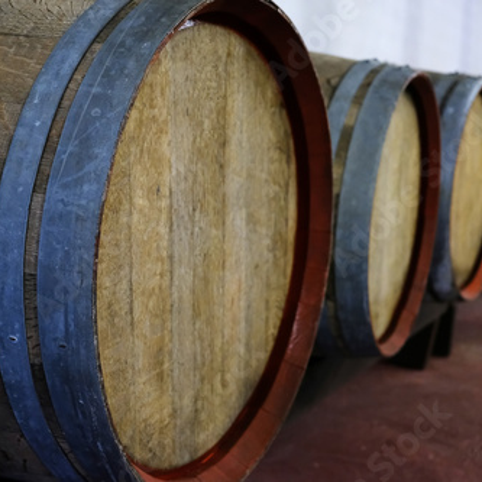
What's the as-the-crow-flies distance from the red painted rim at pixel column 424, row 216 to the wine barrel at pixel column 379, row 201? No need to be exact. 0.3 m.
What's the distance to the wine barrel at pixel column 379, row 201 from the camera position? No need to be exact. 2.6 m.
More than 1 m between the camera and pixel column 112, row 132? Return a boolean. True
